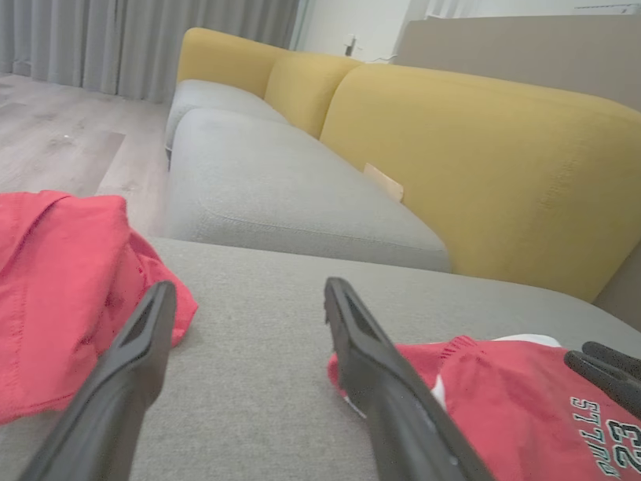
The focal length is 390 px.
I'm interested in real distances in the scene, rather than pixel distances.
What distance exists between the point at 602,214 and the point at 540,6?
3.750ft

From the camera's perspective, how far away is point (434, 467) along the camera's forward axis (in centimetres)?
6.0

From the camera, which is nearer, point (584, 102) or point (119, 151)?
point (584, 102)

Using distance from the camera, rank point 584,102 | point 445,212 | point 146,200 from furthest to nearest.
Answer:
point 146,200 > point 445,212 > point 584,102

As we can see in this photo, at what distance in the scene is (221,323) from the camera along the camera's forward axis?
1.003 ft

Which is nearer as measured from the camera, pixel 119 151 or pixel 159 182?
pixel 159 182

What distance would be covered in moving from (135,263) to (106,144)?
76.26 inches

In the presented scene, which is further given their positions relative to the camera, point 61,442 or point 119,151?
point 119,151

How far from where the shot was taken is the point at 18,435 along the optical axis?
171mm

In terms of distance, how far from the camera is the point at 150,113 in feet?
9.31

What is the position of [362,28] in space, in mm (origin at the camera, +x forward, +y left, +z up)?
(2215, -221, 1160)

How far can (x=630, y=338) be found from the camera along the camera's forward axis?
590mm

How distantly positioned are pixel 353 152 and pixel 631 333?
97.8 centimetres

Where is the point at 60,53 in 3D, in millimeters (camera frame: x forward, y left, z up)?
(2880, 2134, 1571)

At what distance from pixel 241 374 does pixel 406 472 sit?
0.22m

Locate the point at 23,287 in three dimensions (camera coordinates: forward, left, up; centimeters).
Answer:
(18.6, 16.4, -2.6)

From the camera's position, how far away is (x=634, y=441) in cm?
30.4

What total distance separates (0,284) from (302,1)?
3.74 m

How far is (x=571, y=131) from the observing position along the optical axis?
2.467 feet

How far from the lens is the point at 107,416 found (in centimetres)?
6.0

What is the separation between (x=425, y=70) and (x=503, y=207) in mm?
629

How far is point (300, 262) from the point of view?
0.47 meters

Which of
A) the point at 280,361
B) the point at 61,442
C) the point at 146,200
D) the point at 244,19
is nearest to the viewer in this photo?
the point at 61,442
